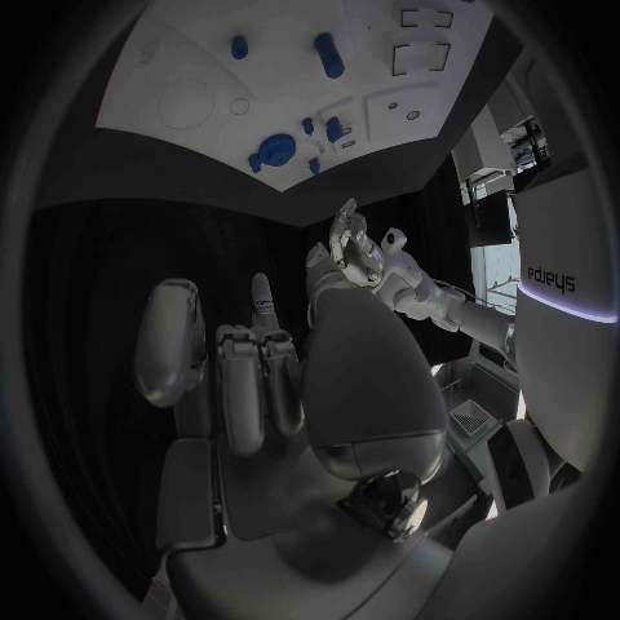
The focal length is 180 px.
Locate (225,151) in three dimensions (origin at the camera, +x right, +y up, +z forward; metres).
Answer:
(-0.118, 0.188, 0.200)

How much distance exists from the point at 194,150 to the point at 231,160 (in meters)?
0.066

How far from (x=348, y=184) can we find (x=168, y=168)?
442mm

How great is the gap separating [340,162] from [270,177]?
0.153m

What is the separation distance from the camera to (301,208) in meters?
0.554

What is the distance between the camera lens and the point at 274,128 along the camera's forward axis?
191 millimetres

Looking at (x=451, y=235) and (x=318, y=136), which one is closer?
(x=318, y=136)

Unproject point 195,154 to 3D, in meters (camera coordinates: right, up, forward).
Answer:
(-0.157, 0.179, 0.181)

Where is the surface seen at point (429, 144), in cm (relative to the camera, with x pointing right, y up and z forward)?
(28.3, 30.2, 26.4)

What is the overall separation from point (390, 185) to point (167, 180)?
0.624m

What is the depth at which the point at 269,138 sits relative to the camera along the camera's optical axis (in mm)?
207

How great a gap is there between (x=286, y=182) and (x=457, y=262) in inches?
56.23

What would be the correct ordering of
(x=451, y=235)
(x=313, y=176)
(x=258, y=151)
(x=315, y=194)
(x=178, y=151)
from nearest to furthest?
(x=178, y=151), (x=258, y=151), (x=313, y=176), (x=315, y=194), (x=451, y=235)

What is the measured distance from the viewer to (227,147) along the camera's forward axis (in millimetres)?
195

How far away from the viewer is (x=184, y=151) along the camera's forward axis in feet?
0.544

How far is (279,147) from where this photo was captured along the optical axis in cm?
22.0

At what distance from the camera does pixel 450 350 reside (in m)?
1.073

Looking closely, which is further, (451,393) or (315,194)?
(451,393)

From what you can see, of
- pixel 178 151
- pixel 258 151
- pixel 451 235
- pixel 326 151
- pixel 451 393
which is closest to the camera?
pixel 178 151

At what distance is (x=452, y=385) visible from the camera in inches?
73.73

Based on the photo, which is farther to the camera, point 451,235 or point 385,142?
point 451,235

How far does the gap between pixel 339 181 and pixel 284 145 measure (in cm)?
25.3

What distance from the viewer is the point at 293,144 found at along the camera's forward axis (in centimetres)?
22.7
